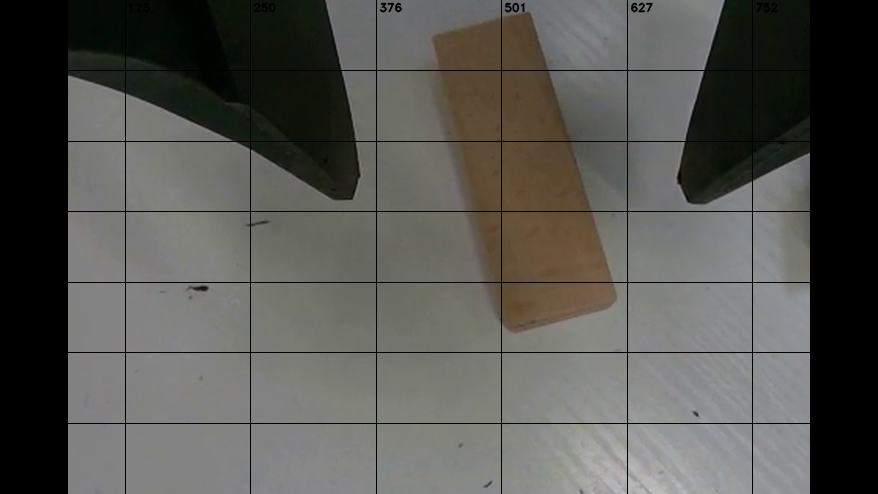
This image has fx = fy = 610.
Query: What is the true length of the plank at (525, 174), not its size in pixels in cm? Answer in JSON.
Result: {"result_cm": 9.0}
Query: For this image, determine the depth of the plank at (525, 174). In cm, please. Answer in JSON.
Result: {"result_cm": 16.9}
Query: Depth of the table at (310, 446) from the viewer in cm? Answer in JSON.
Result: {"result_cm": 16.9}
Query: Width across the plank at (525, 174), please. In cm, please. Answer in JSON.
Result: {"result_cm": 3.1}
